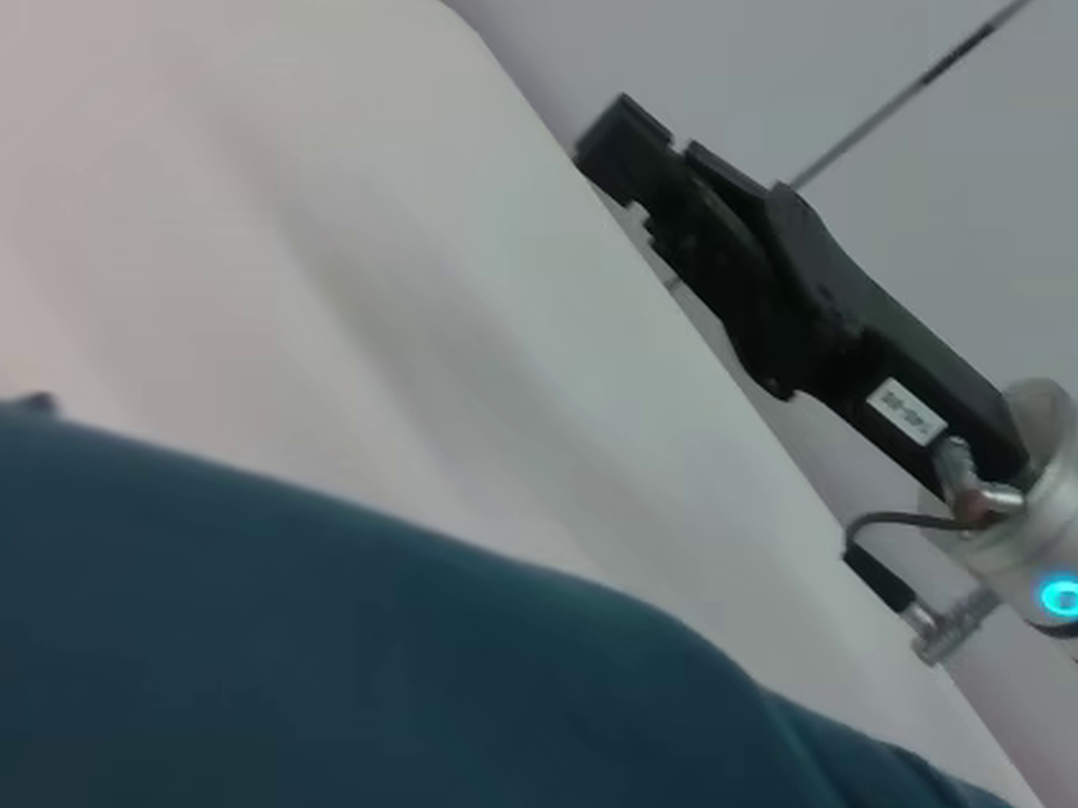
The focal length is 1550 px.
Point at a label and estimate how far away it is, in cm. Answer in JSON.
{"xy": [913, 419], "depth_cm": 49.3}
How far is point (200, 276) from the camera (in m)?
0.50
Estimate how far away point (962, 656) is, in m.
0.79
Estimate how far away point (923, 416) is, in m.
0.49
